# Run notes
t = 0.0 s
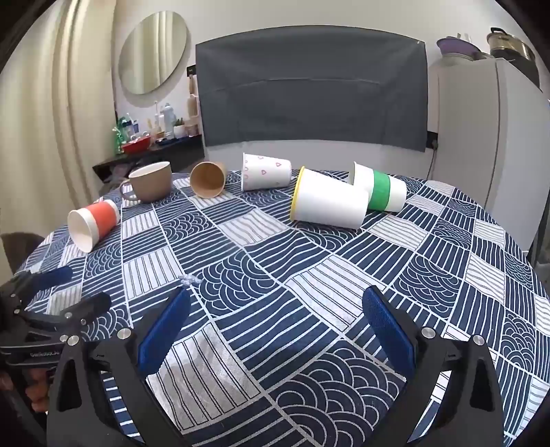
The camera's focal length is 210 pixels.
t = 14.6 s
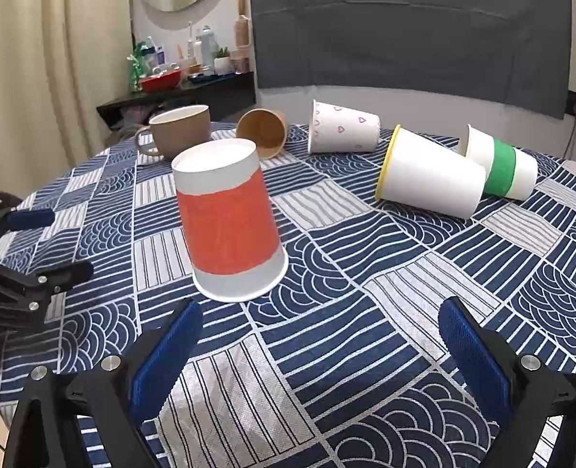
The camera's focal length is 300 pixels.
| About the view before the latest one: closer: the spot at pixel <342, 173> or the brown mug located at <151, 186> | the brown mug located at <151, 186> |
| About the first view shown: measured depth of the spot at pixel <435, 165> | 81.8 cm |
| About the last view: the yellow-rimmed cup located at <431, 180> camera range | 22.1 cm |
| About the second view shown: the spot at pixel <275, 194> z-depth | 31.0 cm |
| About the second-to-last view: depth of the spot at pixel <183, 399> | 9.9 cm |
